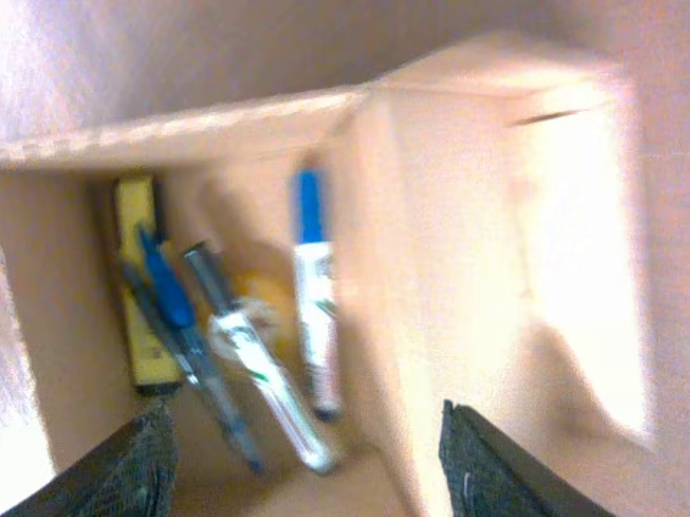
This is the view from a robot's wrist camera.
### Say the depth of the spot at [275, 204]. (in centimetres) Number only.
26.0

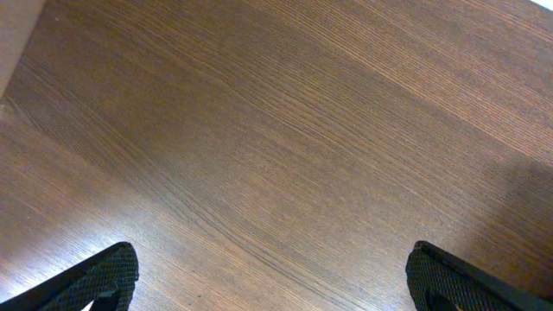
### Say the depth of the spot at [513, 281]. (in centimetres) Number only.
32.2

